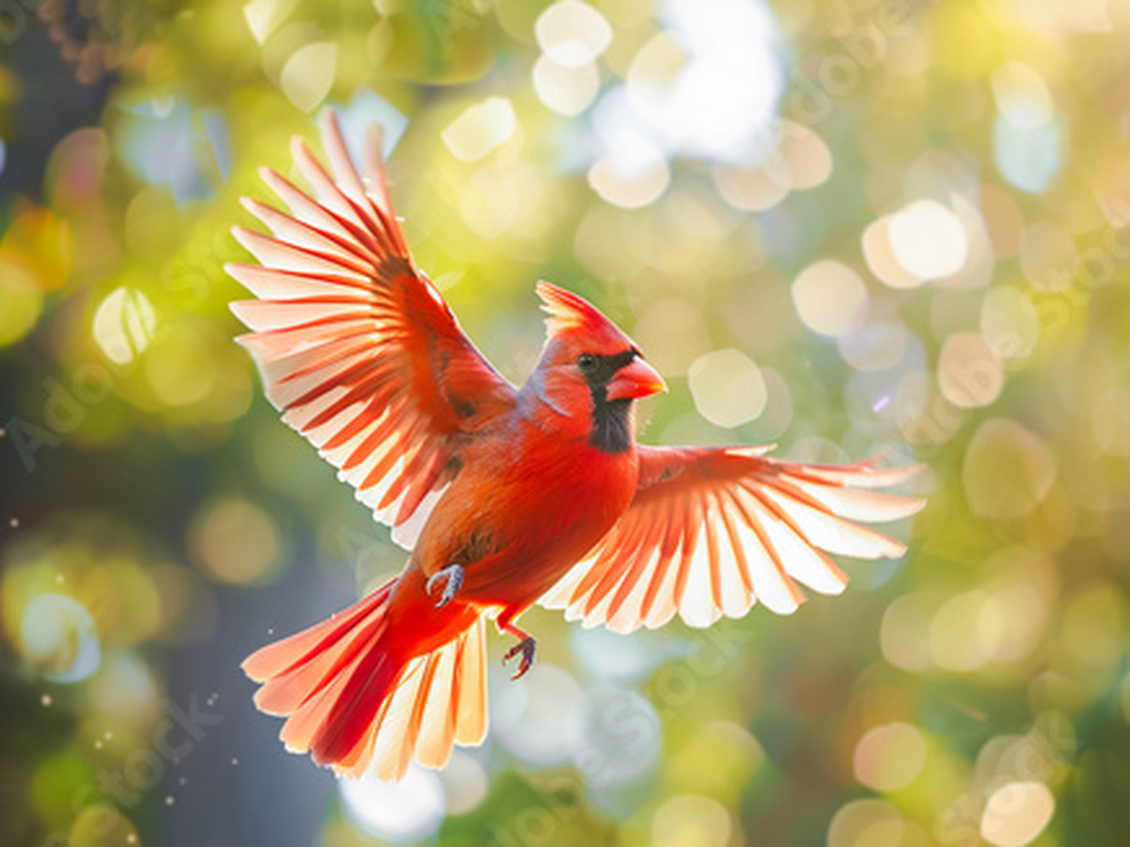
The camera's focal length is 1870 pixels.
Quick one: depth of the northern cardinal near [493, 483], in cm? Number only.

54.2

